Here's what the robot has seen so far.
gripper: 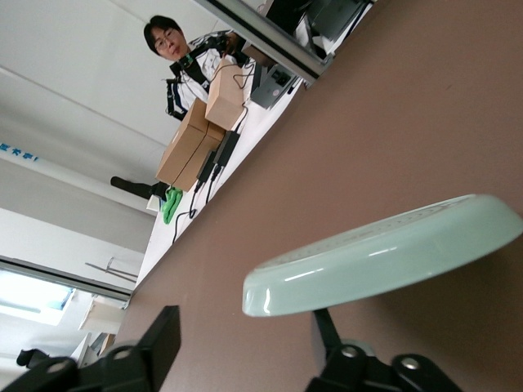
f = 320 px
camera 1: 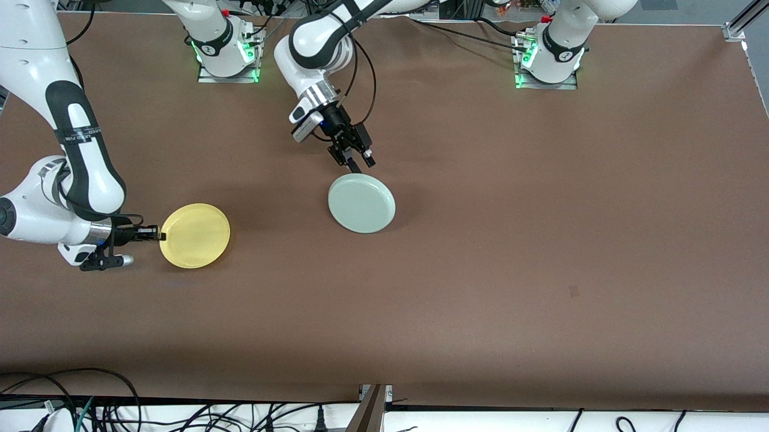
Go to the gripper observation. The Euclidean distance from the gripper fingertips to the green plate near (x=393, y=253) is 8.2 cm.
